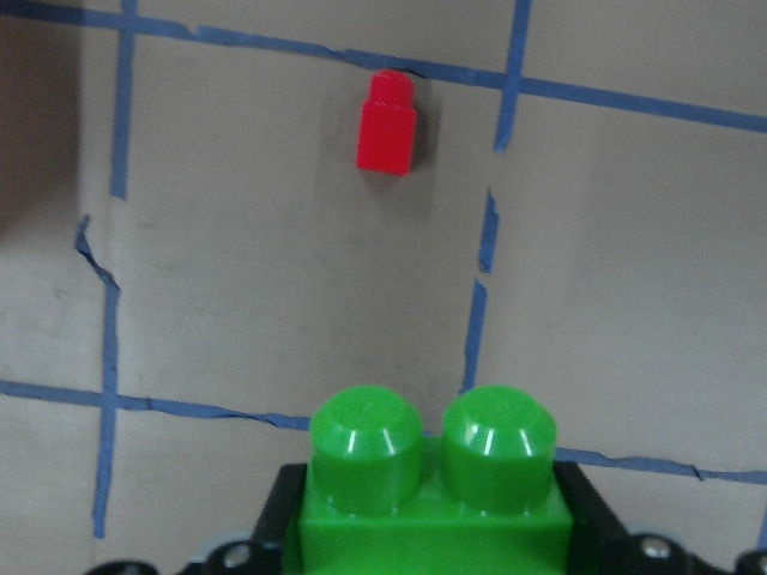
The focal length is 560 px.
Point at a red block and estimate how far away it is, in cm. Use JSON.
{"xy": [387, 126], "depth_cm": 32.1}
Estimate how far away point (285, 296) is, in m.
0.37
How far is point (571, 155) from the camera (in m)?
0.36
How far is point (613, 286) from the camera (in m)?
0.37
